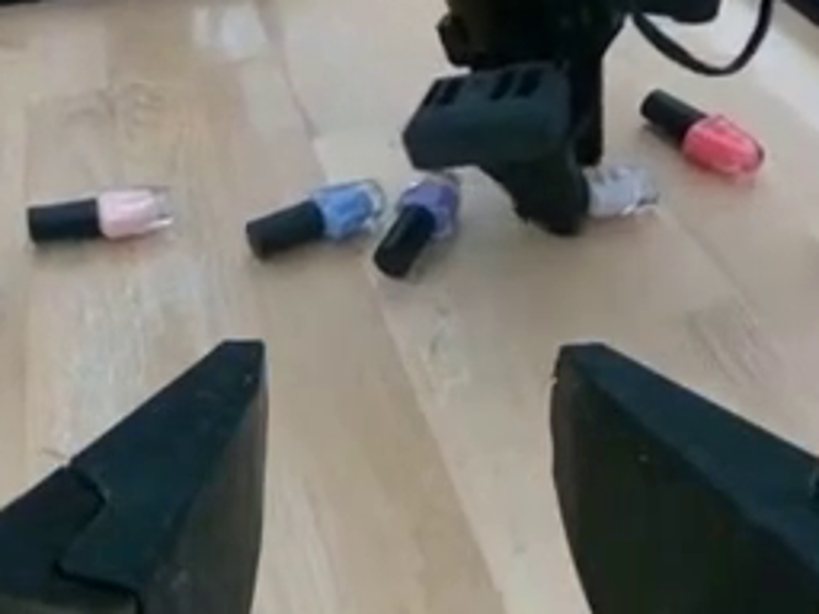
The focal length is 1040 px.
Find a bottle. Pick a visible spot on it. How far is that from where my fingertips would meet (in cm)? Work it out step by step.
Where the fingertips would meet: pixel (403, 377), depth ≈ 10.9 cm
Bottle: pixel (715, 142), depth ≈ 47.1 cm
Forward = object depth − fingertip depth = 47.1 − 10.9 = 36.2 cm
Right of the fingertips ≈ 17.7 cm
Down from the fingertips ≈ -4.5 cm
Distance = √(forward² + right² + down²) = √(36.2² + 17.7² + (-4.5)²) = 40.5 cm
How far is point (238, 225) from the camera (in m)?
0.461
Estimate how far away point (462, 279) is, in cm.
42.5
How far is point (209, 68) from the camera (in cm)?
57.5
